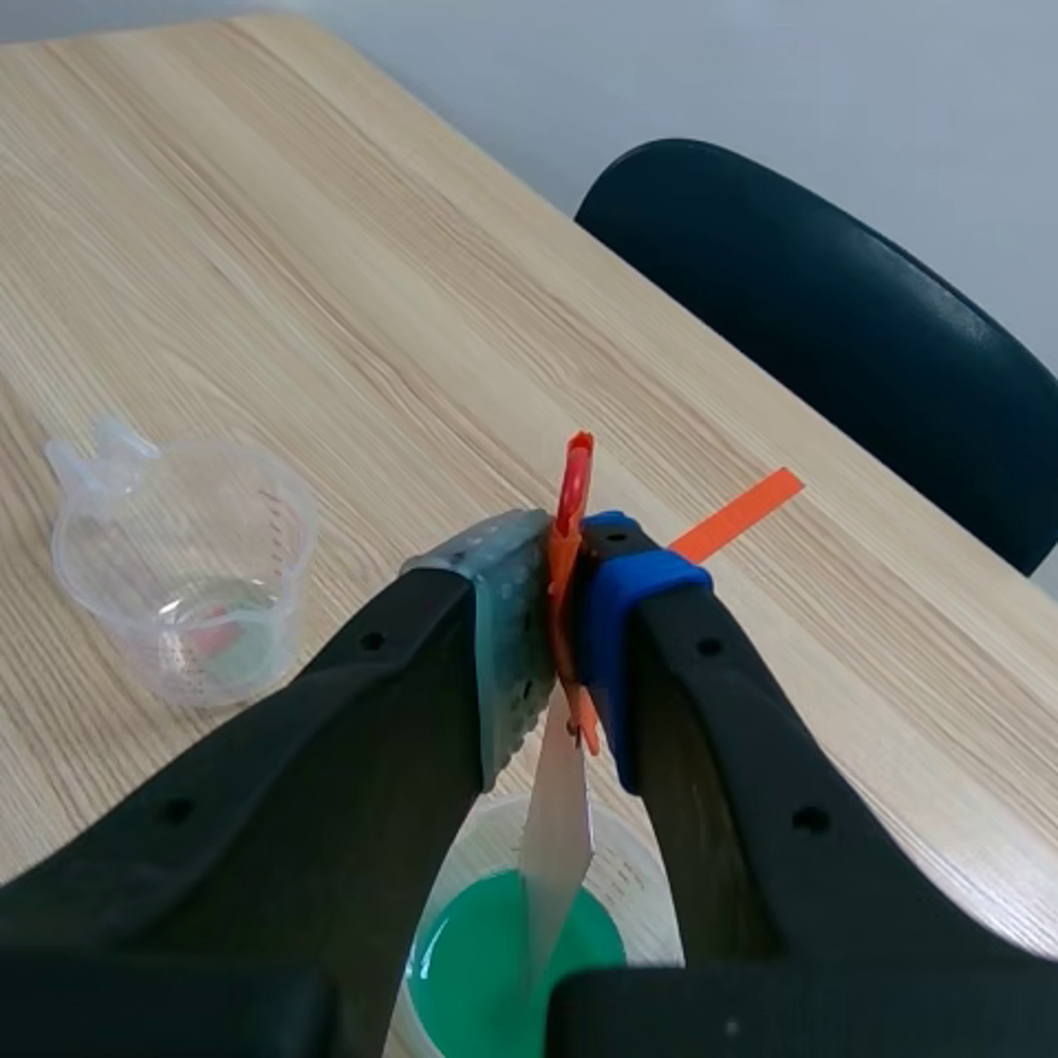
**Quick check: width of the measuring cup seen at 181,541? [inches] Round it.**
3 inches

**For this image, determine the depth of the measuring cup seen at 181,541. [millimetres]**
415 millimetres

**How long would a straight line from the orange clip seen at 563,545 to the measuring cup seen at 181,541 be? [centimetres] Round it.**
36 centimetres

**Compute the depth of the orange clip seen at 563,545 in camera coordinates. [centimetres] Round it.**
12 centimetres

